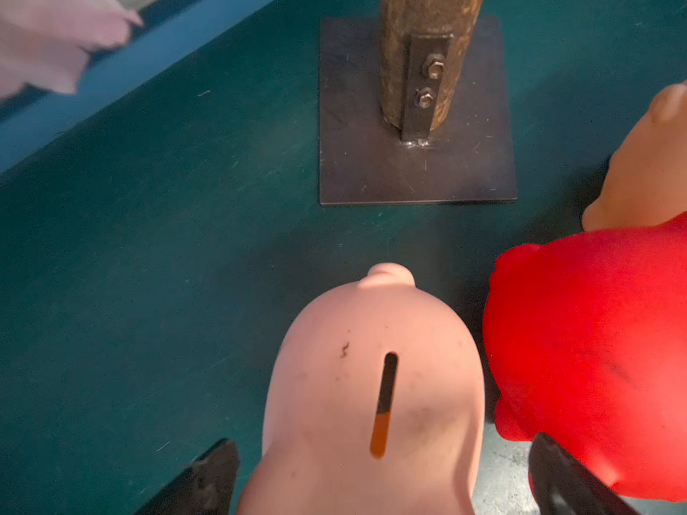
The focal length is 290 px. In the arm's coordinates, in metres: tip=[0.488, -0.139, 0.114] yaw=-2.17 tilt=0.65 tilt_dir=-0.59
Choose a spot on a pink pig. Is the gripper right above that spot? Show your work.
Pink pig: pixel (328, 400)
Where the gripper would land: (381, 373)
Gap right in the image ~ -0.018 m
Gap up in the image ~ 0.008 m, ignoring height (the point only appears below the landing spot because of the viewpoint)
Image right, in the arm's axes = (cos(yaw), sin(yaw)) = (cos(-2.17), sin(-2.17)) = (-0.564, -0.826)
Image up, in the arm's axes = (-sin(yaw), cos(yaw)) = (0.826, -0.564)
Move = gap right * image right + gap up * image up = -0.018 * (-0.564, -0.826) + 0.008 * (0.826, -0.564) = (0.017, 0.010) m
Goal = tip + move = (0.488, -0.139) + (0.017, 0.010) = (0.505, -0.129) m
Distance to move = sqrt(0.017**2 + 0.010**2) = 0.01972 m
Lined up (within 0.02 m)? 0.01972 < 0.02, so yes
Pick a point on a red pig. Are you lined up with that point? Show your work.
Red pig: pixel (620, 355)
Where the gripper would land: (381, 373)
Gap right in the image ~ 0.089 m
Gap up in the image ~ 0.021 m
Image right, in the arm's axes = (cos(yaw), sin(yaw)) = (cos(-2.17), sin(-2.17)) = (-0.564, -0.826)
Image up, in the arm's axes = (-sin(yaw), cos(yaw)) = (0.826, -0.564)
Move = gap right * image right + gap up * image up = 0.089 * (-0.564, -0.826) + 0.021 * (0.826, -0.564) = (-0.033, -0.085) m
Goal = tip + move = (0.488, -0.139) + (-0.033, -0.085) = (0.455, -0.224) m
Distance to move = sqrt((-0.033)**2 + (-0.085)**2) = 0.091 m
Lined up (within 0.02 m)? 0.091 >= 0.02, so no
